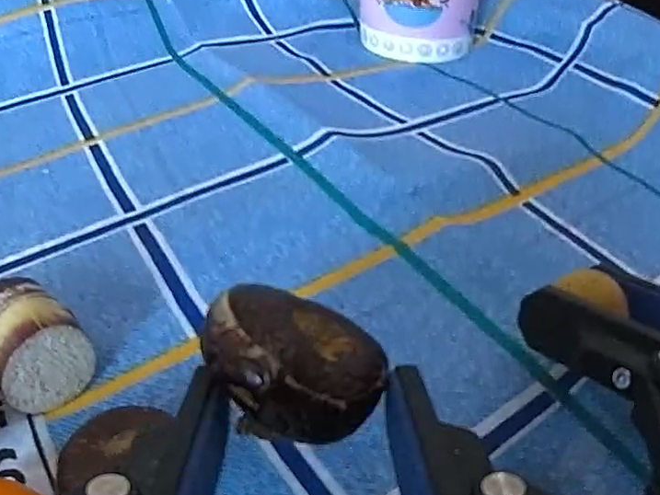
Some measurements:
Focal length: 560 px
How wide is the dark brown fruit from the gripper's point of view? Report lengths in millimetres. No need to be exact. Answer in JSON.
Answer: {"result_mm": 37}
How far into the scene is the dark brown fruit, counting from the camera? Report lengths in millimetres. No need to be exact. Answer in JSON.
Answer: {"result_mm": 101}
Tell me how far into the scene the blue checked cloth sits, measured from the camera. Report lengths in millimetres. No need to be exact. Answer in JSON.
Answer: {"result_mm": 262}
